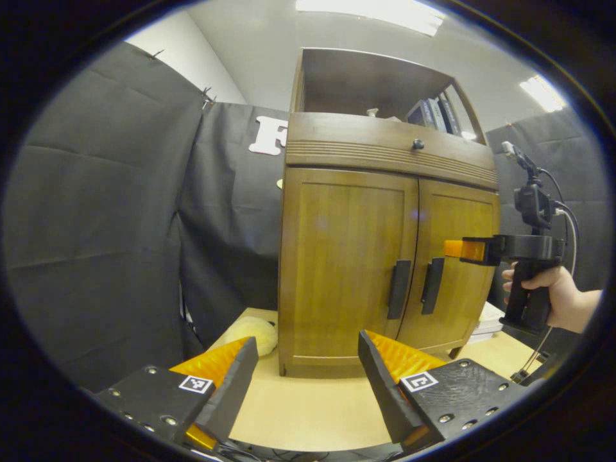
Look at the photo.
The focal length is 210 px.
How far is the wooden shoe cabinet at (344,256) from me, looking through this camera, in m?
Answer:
0.327
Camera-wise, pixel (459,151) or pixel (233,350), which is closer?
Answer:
pixel (233,350)
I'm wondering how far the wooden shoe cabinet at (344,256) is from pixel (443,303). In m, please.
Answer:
0.243
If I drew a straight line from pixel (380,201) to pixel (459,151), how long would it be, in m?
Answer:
0.224
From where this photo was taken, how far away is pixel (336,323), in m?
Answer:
0.339
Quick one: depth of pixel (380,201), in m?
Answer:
0.317
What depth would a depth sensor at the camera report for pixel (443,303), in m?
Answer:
0.325
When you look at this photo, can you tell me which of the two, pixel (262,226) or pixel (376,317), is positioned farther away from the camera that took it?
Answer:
pixel (262,226)
